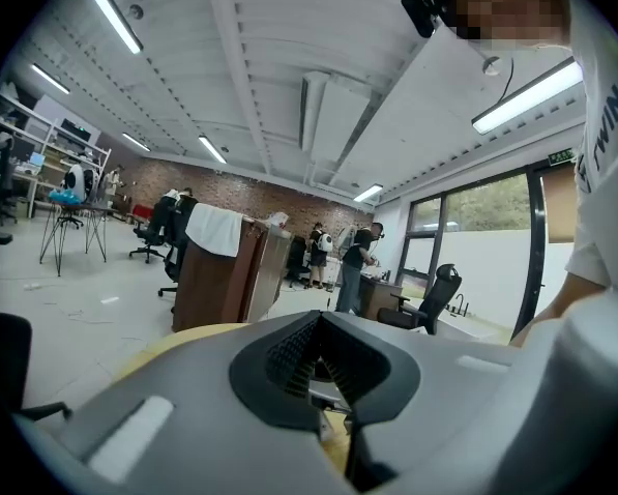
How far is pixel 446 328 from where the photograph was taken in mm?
1168

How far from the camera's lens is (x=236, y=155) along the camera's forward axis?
373.7cm

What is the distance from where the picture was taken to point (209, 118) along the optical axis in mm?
2299

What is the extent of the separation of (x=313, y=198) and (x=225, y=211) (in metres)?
3.820

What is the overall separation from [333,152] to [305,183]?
6.482 feet

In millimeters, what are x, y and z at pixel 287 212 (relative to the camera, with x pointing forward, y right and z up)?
(4274, -612, 967)

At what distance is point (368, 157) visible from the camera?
2.587 metres

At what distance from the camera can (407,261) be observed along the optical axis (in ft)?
10.276

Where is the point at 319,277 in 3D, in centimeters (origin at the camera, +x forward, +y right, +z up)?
(360.0, 23.8, -68.9)

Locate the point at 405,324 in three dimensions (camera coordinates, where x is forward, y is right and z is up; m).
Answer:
(1.169, 0.835, -0.694)

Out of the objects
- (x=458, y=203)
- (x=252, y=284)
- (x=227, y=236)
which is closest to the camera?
(x=227, y=236)

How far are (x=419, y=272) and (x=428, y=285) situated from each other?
33.8 centimetres

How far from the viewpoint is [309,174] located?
11.808 ft

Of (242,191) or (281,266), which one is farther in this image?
(242,191)

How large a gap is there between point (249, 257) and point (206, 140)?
122.37 inches

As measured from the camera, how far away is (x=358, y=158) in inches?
106.73

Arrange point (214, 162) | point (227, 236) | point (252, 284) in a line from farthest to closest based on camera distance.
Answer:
1. point (214, 162)
2. point (252, 284)
3. point (227, 236)

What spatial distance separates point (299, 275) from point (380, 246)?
7.258 feet

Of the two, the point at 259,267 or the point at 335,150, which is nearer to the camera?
the point at 259,267

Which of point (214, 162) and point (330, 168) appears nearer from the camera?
point (330, 168)

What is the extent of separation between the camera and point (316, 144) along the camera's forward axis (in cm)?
220.4

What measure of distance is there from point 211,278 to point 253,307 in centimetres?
46.7

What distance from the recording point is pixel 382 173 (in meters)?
2.952
